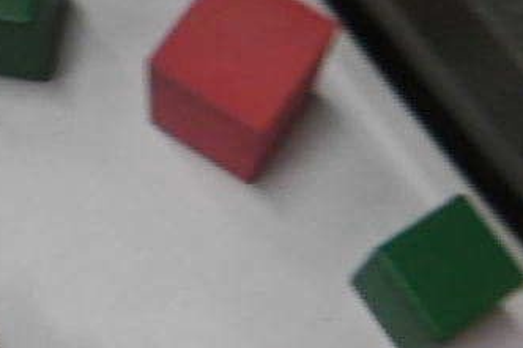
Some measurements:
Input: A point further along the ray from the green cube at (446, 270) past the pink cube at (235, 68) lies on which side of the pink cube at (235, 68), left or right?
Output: Left.
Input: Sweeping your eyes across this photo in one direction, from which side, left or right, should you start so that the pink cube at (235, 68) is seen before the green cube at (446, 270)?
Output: Left.
